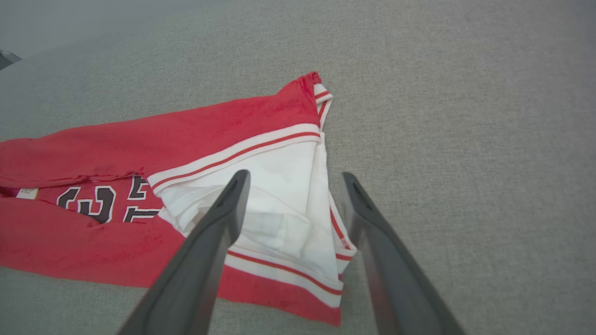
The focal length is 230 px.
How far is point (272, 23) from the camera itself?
0.282 m

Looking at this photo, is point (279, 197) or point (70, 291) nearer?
point (279, 197)

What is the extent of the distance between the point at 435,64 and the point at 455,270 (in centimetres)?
18.0

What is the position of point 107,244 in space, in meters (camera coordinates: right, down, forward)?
(-0.169, 0.071, 0.196)

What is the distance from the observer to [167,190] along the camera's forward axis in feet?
0.641

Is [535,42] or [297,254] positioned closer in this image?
[297,254]

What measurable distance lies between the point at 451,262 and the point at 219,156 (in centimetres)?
19.9

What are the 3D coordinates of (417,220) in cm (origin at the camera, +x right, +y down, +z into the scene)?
(8.9, 4.1, 16.7)

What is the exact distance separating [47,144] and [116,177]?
0.120m

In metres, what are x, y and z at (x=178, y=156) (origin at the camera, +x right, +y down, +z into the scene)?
(-0.111, -0.008, 0.212)

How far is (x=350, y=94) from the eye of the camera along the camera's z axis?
0.214m

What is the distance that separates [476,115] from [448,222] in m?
0.096

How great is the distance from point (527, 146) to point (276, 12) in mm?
303

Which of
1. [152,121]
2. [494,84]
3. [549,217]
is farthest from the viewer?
[152,121]

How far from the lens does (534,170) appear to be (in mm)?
164

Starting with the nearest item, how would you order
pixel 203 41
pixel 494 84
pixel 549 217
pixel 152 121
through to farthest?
1. pixel 549 217
2. pixel 494 84
3. pixel 152 121
4. pixel 203 41

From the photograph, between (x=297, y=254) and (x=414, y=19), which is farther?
(x=414, y=19)

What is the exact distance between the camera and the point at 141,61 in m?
0.302

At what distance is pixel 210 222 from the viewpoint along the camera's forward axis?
0.253ft

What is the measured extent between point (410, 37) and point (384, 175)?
15.6 centimetres

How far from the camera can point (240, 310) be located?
6.76 inches

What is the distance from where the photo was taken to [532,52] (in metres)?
0.203

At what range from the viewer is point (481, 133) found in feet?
0.593
